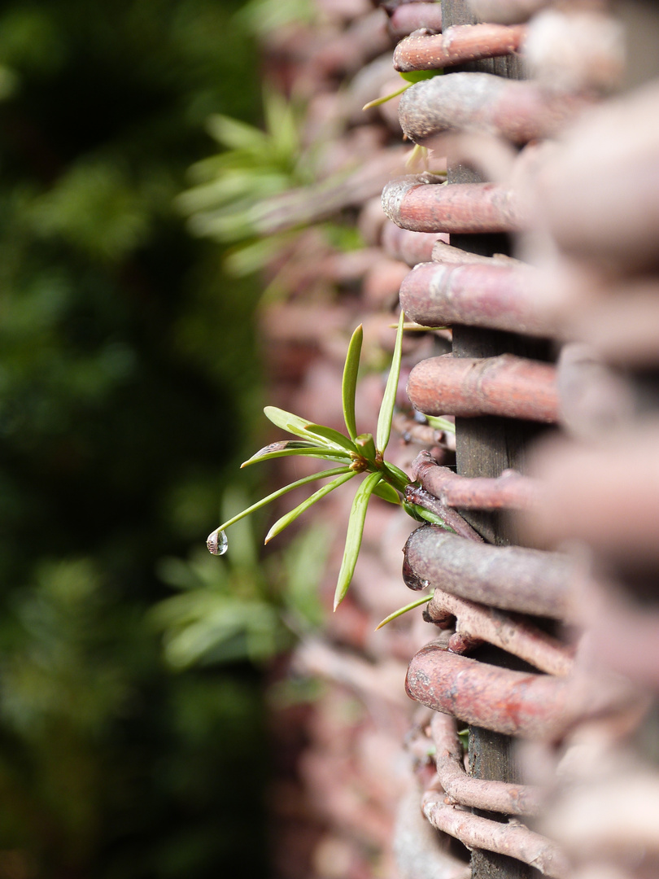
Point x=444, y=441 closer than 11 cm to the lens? No.
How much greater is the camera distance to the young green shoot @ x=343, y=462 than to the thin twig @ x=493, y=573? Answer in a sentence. The young green shoot @ x=343, y=462 is 4.5 cm farther back.
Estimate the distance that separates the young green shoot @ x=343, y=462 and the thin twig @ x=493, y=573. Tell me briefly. About 5.4 cm.
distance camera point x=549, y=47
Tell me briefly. Approximately 16.5 cm.
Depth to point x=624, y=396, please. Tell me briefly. 15.7 cm.
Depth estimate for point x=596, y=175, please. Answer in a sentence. It's 14.7 cm away.
